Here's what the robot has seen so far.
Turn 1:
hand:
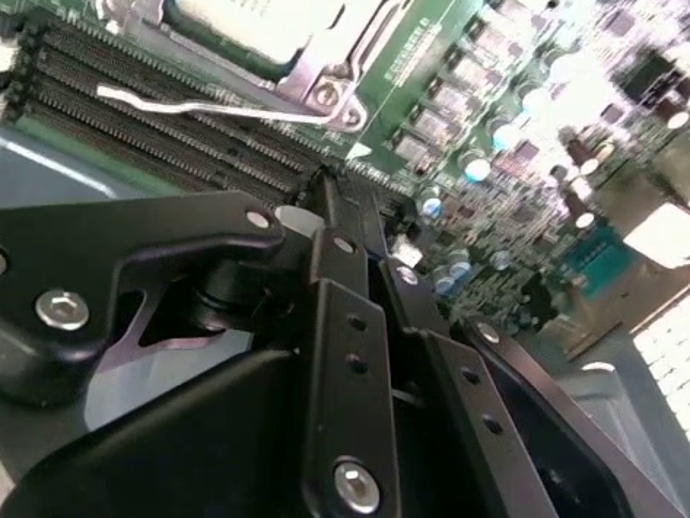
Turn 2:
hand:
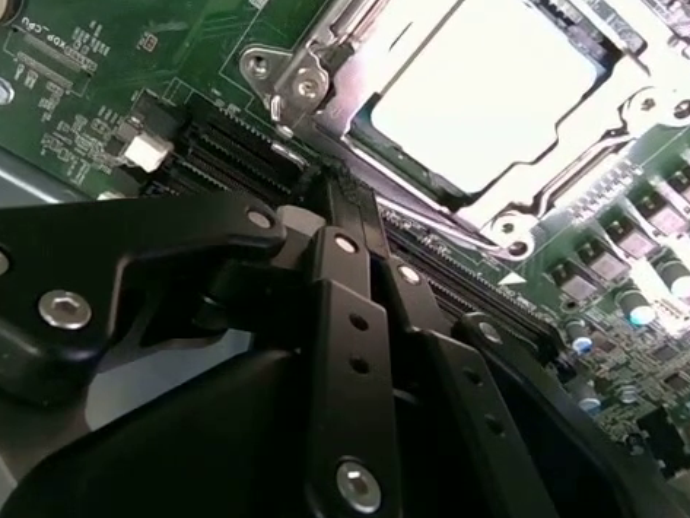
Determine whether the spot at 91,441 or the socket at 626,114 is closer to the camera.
The spot at 91,441
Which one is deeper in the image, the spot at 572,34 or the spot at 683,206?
The spot at 683,206
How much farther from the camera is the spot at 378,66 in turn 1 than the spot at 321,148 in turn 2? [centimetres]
2.9 cm
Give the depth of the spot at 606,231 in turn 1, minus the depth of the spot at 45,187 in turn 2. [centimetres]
6.4 cm
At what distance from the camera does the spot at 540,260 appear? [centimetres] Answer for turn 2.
18.4 cm
